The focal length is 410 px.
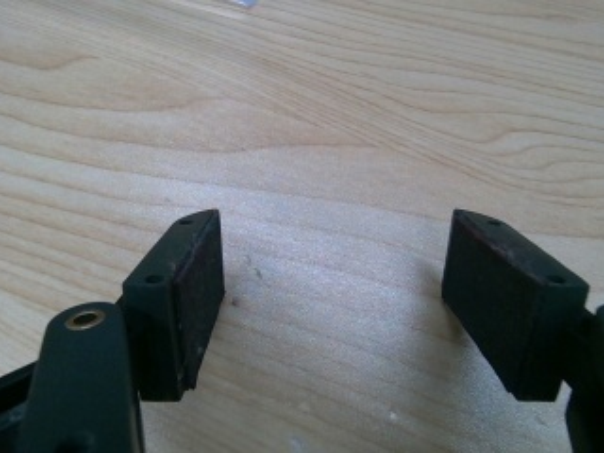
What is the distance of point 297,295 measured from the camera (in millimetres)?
108

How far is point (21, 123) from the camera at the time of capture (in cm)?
13.5

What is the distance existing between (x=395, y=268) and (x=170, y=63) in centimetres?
10.9

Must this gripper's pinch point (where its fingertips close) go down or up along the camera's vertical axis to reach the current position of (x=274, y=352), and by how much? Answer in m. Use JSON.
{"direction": "down", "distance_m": 0.024}

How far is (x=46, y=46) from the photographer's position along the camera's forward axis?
154 millimetres

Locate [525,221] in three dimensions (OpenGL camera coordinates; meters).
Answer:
(0.065, 0.001, -0.119)

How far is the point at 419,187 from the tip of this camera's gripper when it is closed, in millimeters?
35

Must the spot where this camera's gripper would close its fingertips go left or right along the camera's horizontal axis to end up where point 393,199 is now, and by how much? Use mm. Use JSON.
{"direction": "right", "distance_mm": 19}

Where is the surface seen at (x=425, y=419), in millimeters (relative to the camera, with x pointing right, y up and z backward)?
(28, -44, -94)

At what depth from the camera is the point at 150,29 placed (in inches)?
6.27

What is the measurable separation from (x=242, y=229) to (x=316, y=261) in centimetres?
2.3

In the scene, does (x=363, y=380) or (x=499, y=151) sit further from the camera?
(x=499, y=151)

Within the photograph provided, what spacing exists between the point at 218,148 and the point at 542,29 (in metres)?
0.137

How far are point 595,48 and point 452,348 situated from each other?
136 mm

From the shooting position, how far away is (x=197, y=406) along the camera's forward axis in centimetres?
9.4

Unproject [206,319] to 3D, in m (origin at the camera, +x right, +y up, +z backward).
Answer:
(-0.019, -0.019, -0.082)

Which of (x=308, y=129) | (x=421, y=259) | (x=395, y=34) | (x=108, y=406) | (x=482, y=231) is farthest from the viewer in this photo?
(x=395, y=34)

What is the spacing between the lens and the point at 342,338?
0.102 m

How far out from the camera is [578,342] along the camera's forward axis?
0.065 m

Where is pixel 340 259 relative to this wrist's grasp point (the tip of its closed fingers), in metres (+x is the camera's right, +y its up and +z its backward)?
(0.002, -0.003, 0.000)

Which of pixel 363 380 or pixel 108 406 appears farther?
pixel 363 380

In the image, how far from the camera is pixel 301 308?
106 millimetres

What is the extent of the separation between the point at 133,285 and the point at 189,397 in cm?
4.4

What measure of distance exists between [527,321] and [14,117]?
0.524 feet

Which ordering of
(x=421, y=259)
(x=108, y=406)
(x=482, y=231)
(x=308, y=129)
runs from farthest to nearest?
(x=308, y=129)
(x=421, y=259)
(x=482, y=231)
(x=108, y=406)

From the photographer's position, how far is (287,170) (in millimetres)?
127
